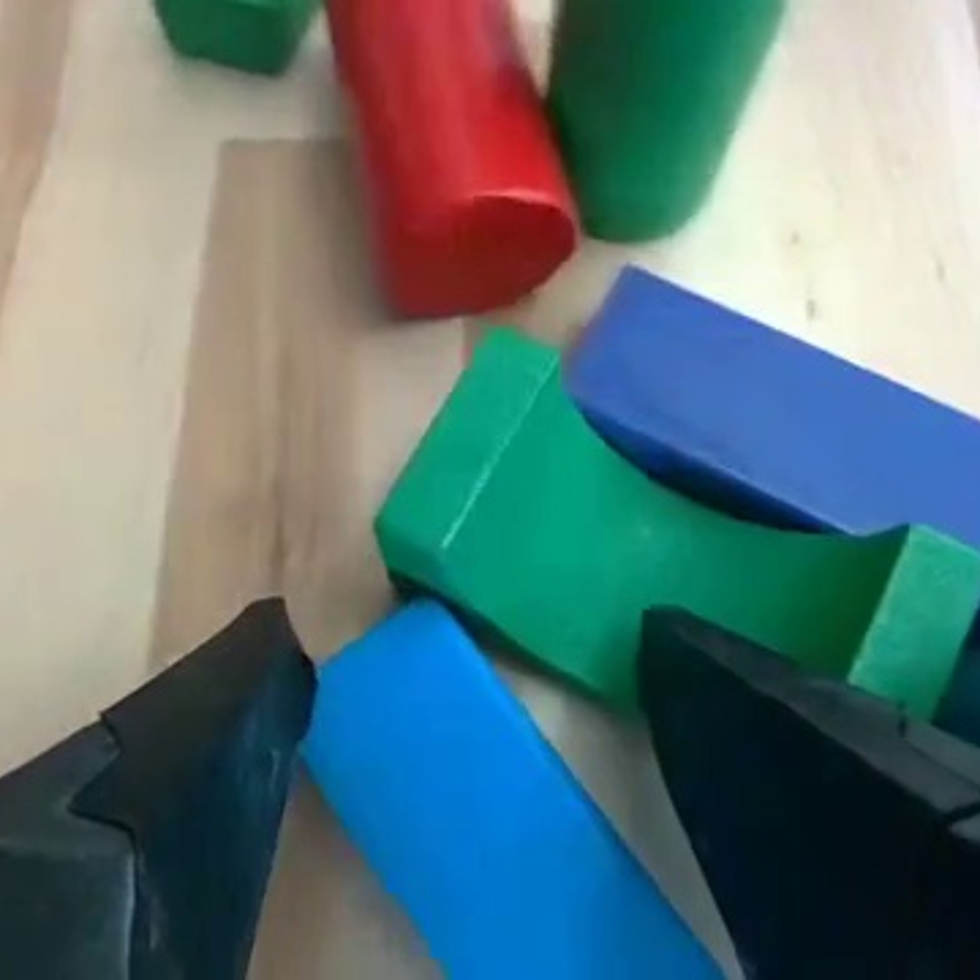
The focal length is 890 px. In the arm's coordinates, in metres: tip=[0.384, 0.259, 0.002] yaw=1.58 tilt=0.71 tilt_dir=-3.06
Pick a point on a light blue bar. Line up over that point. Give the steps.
Light blue bar: at (469, 790)
Spot straight below the gripper: (489, 642)
Offset right in the picture ≈ -0.003 m
Offset up in the picture ≈ -0.017 m
Picture right, in the arm's axes = (cos(yaw), sin(yaw)) = (cos(1.58), sin(1.58)) = (-0.009, 1.000)
Picture up, in the arm's axes = (-sin(yaw), cos(yaw)) = (-1.000, -0.009)
Move = offset right · picture right + offset up · picture up = -0.003 · (-0.009, 1.000) + (-0.017) · (-1.000, -0.009) = (0.017, -0.003) m
Target = tip + move = (0.384, 0.259) + (0.017, -0.003) = (0.401, 0.256) m
Distance to move = √(0.017² + (-0.003)²) = 0.017 m
Lined up already (within 0.02 m)? 0.017 < 0.02, so yes
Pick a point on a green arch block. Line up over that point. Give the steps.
Green arch block: at (605, 559)
Spot straight below the gripper: (489, 642)
Offset right in the picture ≈ 0.014 m
Offset up in the picture ≈ 0.010 m
Picture right, in the arm's axes = (cos(yaw), sin(yaw)) = (cos(1.58), sin(1.58)) = (-0.009, 1.000)
Picture up, in the arm's axes = (-sin(yaw), cos(yaw)) = (-1.000, -0.009)
Move = offset right · picture right + offset up · picture up = 0.014 · (-0.009, 1.000) + 0.010 · (-1.000, -0.009) = (-0.010, 0.014) m
Target = tip + move = (0.384, 0.259) + (-0.010, 0.014) = (0.374, 0.273) m
Distance to move = √((-0.010)² + 0.014²) = 0.017 m
Lined up already (within 0.02 m)? 0.017 < 0.02, so yes
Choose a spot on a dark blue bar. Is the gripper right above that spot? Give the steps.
Dark blue bar: at (850, 464)
Spot straight below the gripper: (489, 642)
Offset right in the picture ≈ 0.042 m
Offset up in the picture ≈ 0.019 m
Picture right, in the arm's axes = (cos(yaw), sin(yaw)) = (cos(1.58), sin(1.58)) = (-0.009, 1.000)
Picture up, in the arm's axes = (-sin(yaw), cos(yaw)) = (-1.000, -0.009)
Move = offset right · picture right + offset up · picture up = 0.042 · (-0.009, 1.000) + 0.019 · (-1.000, -0.009) = (-0.019, 0.042) m
Target = tip + move = (0.384, 0.259) + (-0.019, 0.042) = (0.365, 0.301) m
Distance to move = √((-0.019)² + 0.042²) = 0.046 m
Lined up (within 0.02 m)? 0.046 ≥ 0.02, so no
